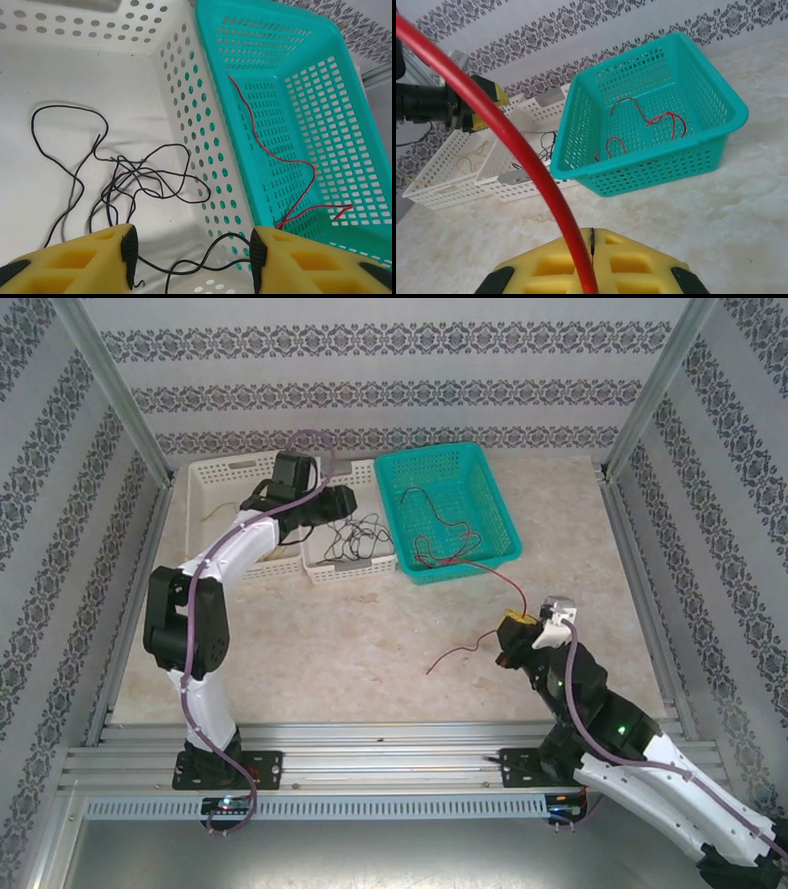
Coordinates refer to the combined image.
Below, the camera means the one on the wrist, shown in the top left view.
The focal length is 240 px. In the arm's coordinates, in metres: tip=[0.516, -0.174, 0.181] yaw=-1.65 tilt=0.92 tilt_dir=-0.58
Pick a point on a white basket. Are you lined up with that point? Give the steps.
White basket: at (177, 79)
Spot straight below the gripper: (102, 231)
Gap right in the image ≈ 0.051 m
Gap up in the image ≈ 0.156 m
Image right, in the arm's axes = (cos(yaw), sin(yaw)) = (cos(-1.65), sin(-1.65)) = (-0.079, -0.997)
Image up, in the arm's axes = (-sin(yaw), cos(yaw)) = (0.997, -0.079)
Move = gap right · image right + gap up · image up = 0.051 · (-0.079, -0.997) + 0.156 · (0.997, -0.079) = (0.152, -0.063) m
Goal = tip + move = (0.516, -0.174) + (0.152, -0.063) = (0.668, -0.237) m
Length of the move = √(0.152² + (-0.063)²) = 0.165 m
Lined up (within 0.02 m)? 0.165 ≥ 0.02, so no
